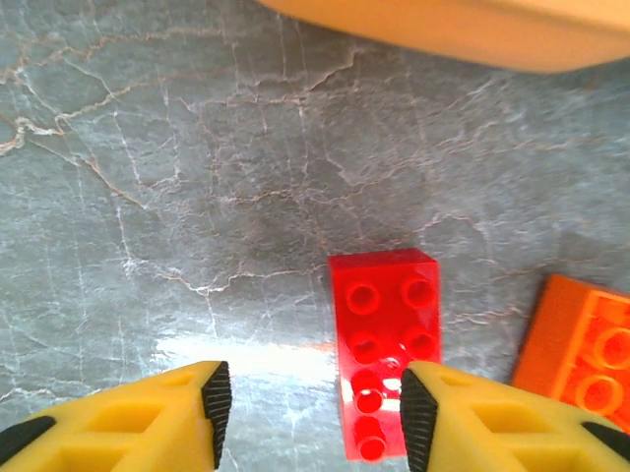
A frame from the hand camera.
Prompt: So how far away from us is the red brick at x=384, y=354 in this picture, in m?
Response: 0.118 m

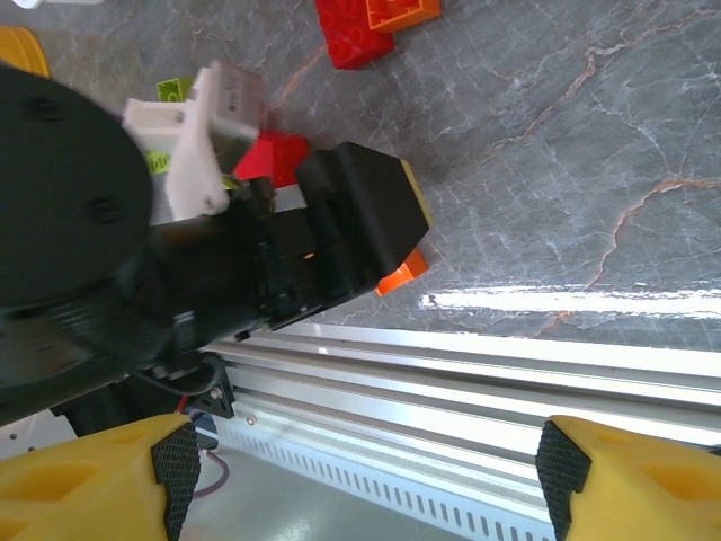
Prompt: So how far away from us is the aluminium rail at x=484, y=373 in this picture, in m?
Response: 0.280 m

